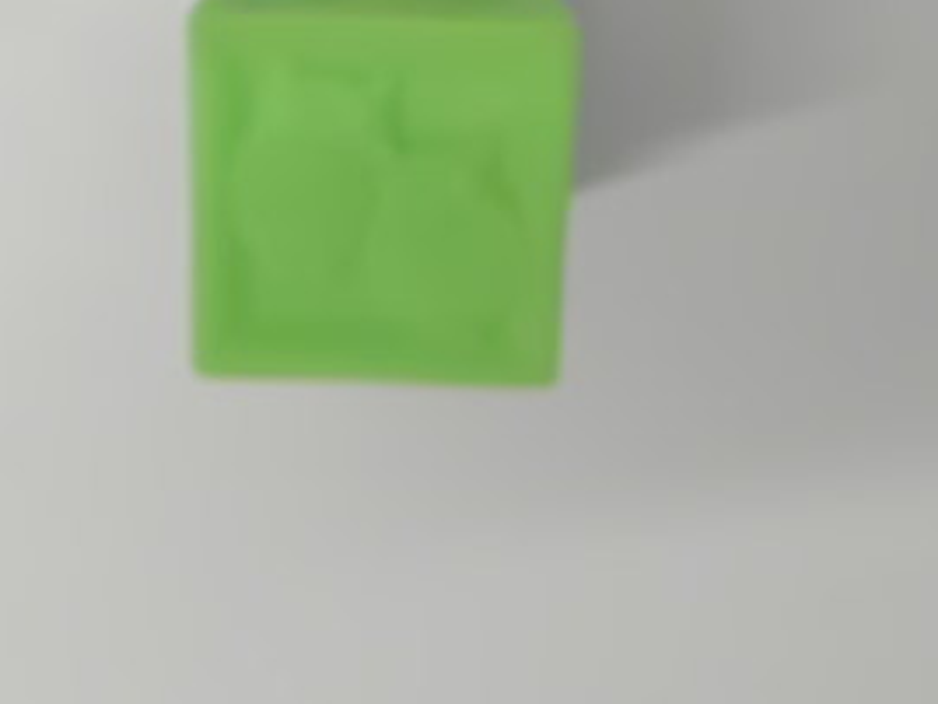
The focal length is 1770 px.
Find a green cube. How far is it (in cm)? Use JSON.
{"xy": [379, 117], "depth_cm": 24.9}
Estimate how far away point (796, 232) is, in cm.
35.8
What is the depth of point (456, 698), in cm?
39.0
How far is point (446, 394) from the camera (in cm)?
36.9
